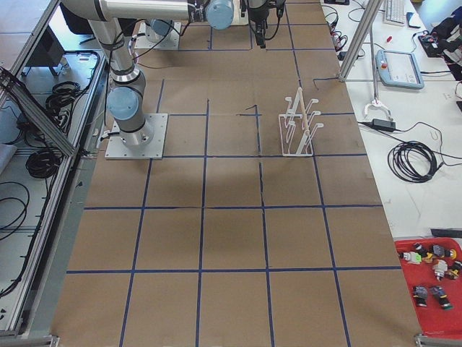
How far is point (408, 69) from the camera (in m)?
1.52
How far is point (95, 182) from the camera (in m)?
1.12
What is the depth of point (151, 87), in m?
1.39
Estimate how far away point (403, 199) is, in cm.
115.3
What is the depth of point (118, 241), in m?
1.00
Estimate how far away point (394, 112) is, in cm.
139.7
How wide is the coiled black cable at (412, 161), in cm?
21.1
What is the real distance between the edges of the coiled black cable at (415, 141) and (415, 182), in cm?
22.0
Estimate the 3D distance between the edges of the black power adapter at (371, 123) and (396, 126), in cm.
11.6
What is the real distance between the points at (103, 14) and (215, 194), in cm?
69.8
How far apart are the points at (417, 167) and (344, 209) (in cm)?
47.6
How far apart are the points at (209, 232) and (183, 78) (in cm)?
85.6
